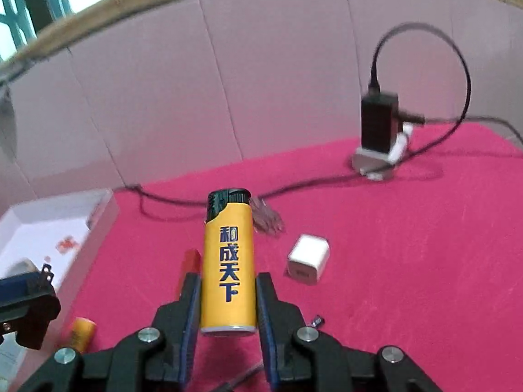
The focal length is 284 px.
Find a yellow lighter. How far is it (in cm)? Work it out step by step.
Position in the image: (229, 264)
Edges: (203, 261), (254, 261)
Apparent size = 254 - 203 = 51 px
Actual size ~ 2.3 cm
Distance from the camera = focal length * actual size / apparent size = 284 * 2.3 / 51 = 12.8 cm
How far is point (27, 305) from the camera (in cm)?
12.9
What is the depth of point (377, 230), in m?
0.247
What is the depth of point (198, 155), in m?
0.416
